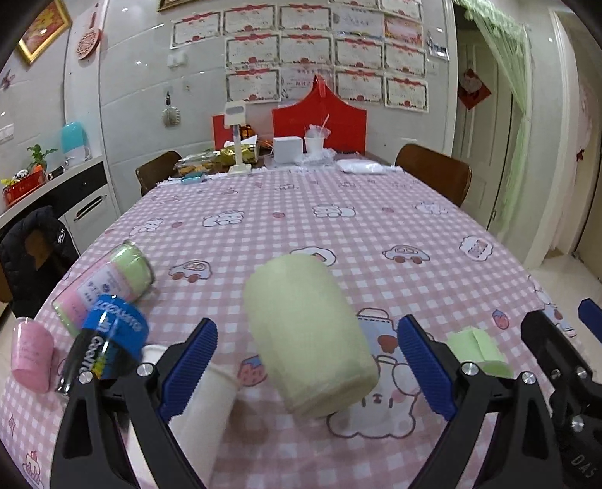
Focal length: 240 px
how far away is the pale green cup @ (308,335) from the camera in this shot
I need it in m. 0.131 meters
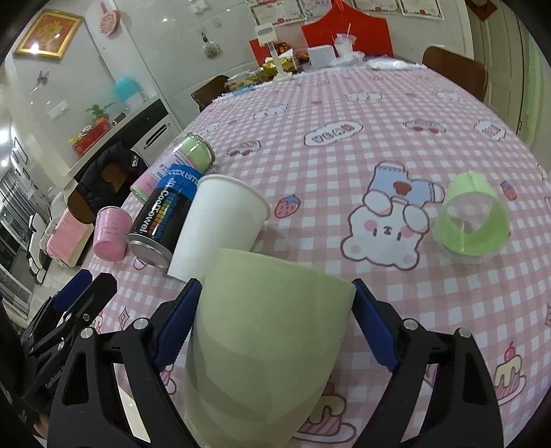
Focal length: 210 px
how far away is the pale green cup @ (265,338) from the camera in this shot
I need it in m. 0.074 meters
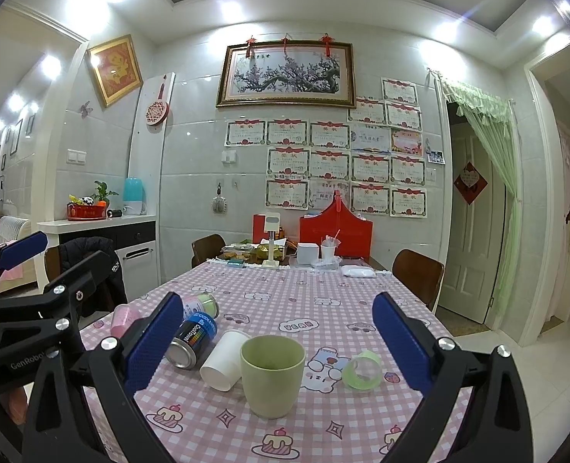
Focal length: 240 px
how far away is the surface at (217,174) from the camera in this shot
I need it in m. 1.567 meters
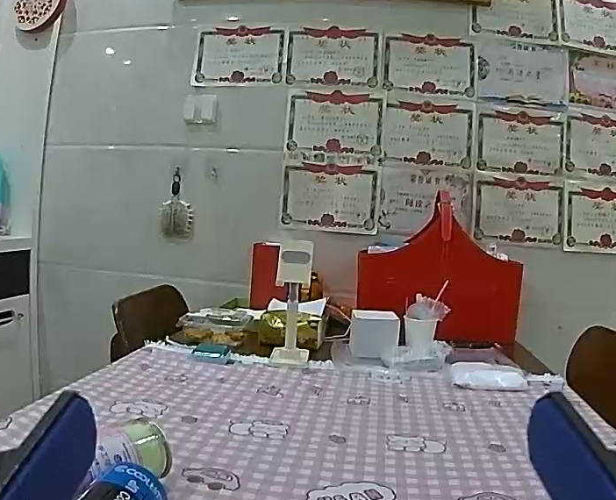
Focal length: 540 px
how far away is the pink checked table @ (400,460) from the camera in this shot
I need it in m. 0.620 meters
